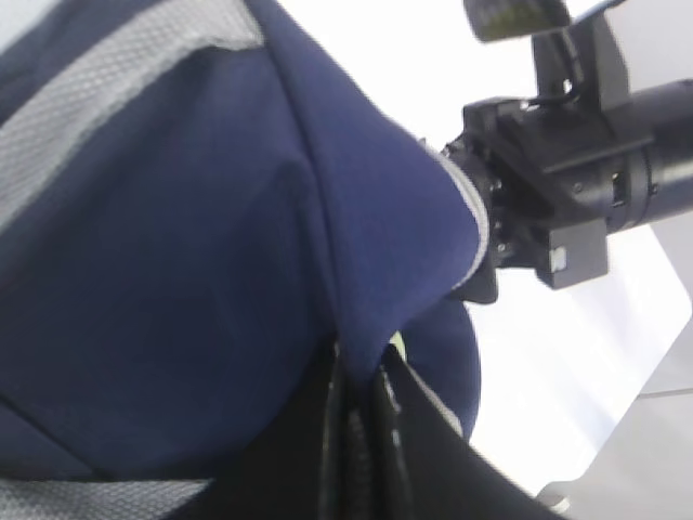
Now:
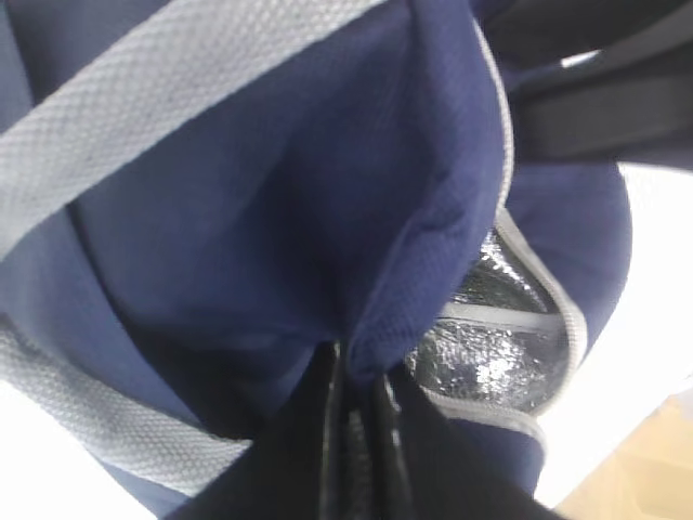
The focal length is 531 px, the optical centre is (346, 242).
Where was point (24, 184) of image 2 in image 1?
out of view
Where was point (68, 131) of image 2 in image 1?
out of view
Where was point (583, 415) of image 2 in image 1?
out of view
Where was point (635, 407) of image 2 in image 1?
out of view
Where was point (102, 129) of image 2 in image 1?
out of view
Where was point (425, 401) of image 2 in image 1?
on the gripper
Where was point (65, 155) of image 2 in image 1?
out of view
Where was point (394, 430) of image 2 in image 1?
on the gripper
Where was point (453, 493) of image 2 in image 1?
on the gripper
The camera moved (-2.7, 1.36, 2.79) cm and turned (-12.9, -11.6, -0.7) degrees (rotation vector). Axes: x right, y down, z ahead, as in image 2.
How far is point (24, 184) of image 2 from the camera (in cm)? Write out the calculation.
Same point in image 1: out of view, so can't triangulate
Estimated depth: about 10.2 cm
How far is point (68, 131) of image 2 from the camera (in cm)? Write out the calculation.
Same point in image 1: out of view, so can't triangulate
Estimated depth: about 9.8 cm
